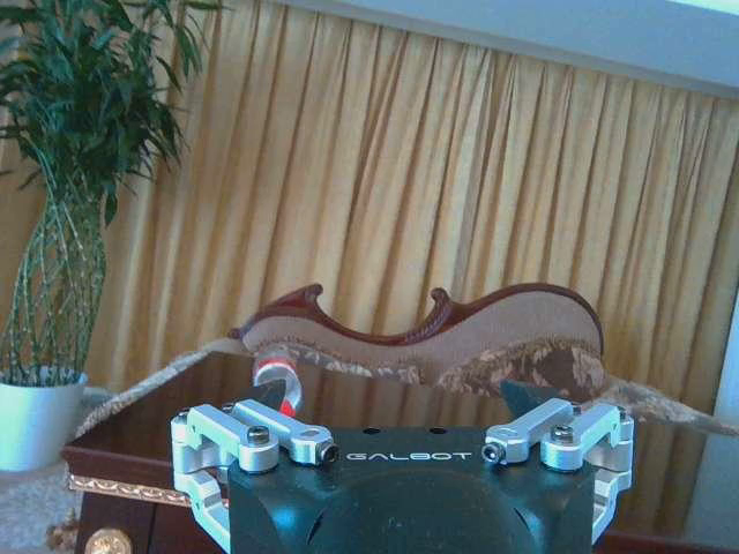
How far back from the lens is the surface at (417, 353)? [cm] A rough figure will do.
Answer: about 200 cm
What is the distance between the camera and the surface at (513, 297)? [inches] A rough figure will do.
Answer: about 82 in
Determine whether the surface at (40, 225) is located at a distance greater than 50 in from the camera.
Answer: yes
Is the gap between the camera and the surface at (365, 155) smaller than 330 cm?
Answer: yes
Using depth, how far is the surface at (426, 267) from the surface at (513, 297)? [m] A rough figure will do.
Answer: about 0.62 m
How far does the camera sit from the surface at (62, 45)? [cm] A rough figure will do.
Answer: about 163 cm
